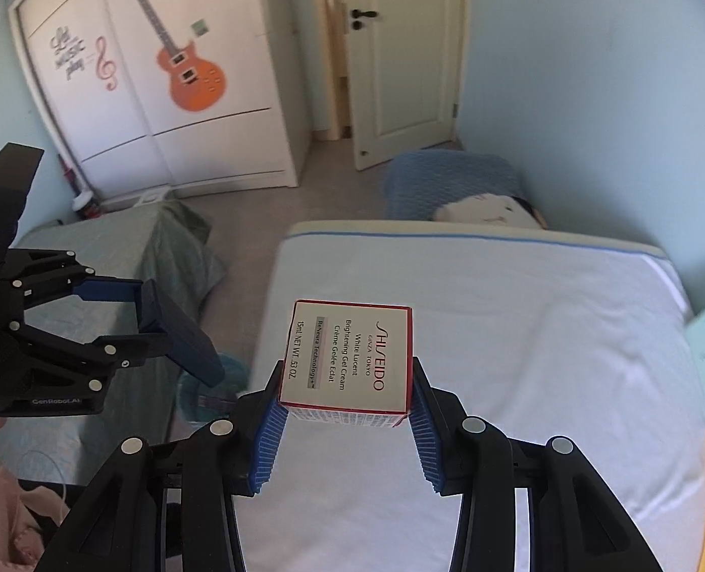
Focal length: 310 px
Operator: the depth at the spot at column 178, row 296? Tell me briefly.
Robot: About 102.9 cm from the camera.
Operator: how about the door at column 403, row 64, is it farther than 300 cm from the camera
True or false?
Robot: False
Operator: What distance separates the case at column 347, row 358 from the camera? Tell me briefly.
Robot: 10.0 cm.
Operator: I'd like to know the distance between the guitar sticker at column 192, row 74 and the door at column 403, row 64. Tell me briefly.
Robot: ~108.8 cm
Operator: Give the 3D distance separating the case at column 347, row 358 and the spot at column 188, row 283. Tell me briefly.
Robot: It comes to 117.5 cm.
Operator: Looking at this photo, what's the depth of the guitar sticker at column 192, row 74? Tell me briefly.
Robot: 112.0 cm from the camera.
